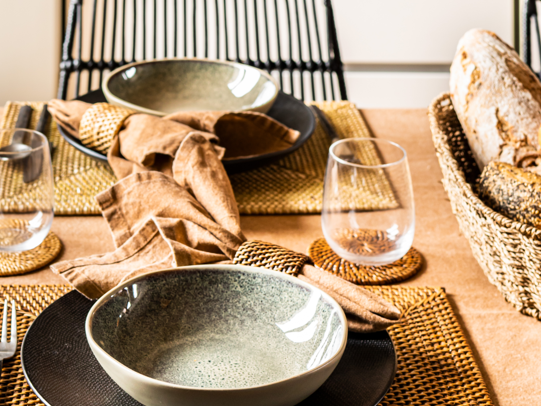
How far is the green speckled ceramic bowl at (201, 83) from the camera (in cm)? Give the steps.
Opposite edges: (102, 90), (277, 84)
Real span ~ 22.3 cm
Span in pixels = sqrt((277 - 102)**2 + (90 - 84)**2) = 175 px
Focal length ~ 1040 px
Distance = focal length * real span / span in pixels = 1040 * 22.3 / 175 = 132.5 cm
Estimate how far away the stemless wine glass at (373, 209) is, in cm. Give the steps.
Opposite edges: (367, 139), (368, 266)
Real span ~ 11.2 cm
Span in pixels = sqrt((368 - 367)**2 + (266 - 139)**2) = 127 px
Distance = focal length * real span / span in pixels = 1040 * 11.2 / 127 = 91.7 cm
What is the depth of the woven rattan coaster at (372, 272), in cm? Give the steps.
Opposite edges: (308, 254), (421, 267)
Real span ~ 10.4 cm
Span in pixels = sqrt((421 - 308)**2 + (267 - 254)**2) = 114 px
Distance = focal length * real span / span in pixels = 1040 * 10.4 / 114 = 94.9 cm
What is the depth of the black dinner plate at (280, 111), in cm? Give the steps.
Opposite edges: (58, 127), (315, 129)
Real span ~ 30.6 cm
Span in pixels = sqrt((315 - 58)**2 + (129 - 127)**2) = 257 px
Distance = focal length * real span / span in pixels = 1040 * 30.6 / 257 = 123.8 cm
